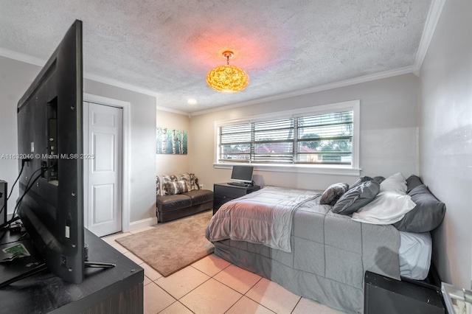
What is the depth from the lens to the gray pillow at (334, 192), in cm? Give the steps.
Opposite edges: (343, 182), (322, 204)
Real size across the line of sight ~ 35.0 cm
Size in the image = sqrt((343 - 322)**2 + (204 - 182)**2) = 30 px
Focal length ~ 200 px
Distance = focal length * real size / size in the image = 200 * 35.0 / 30 = 233.3 cm
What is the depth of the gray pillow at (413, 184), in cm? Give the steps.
Opposite edges: (407, 191), (422, 182)
Real size across the line of sight ~ 21.5 cm
Size in the image = sqrt((422 - 407)**2 + (191 - 182)**2) = 17 px
Distance = focal length * real size / size in the image = 200 * 21.5 / 17 = 252.9 cm
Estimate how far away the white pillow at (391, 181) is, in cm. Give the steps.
Opposite edges: (379, 185), (407, 185)
Real size across the line of sight ~ 30.8 cm
Size in the image = 407 - 379 = 28 px
Distance = focal length * real size / size in the image = 200 * 30.8 / 28 = 220.0 cm
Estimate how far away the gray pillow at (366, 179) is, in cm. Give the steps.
Opposite edges: (349, 187), (380, 181)
Real size across the line of sight ~ 41.9 cm
Size in the image = sqrt((380 - 349)**2 + (187 - 181)**2) = 32 px
Distance = focal length * real size / size in the image = 200 * 41.9 / 32 = 261.9 cm
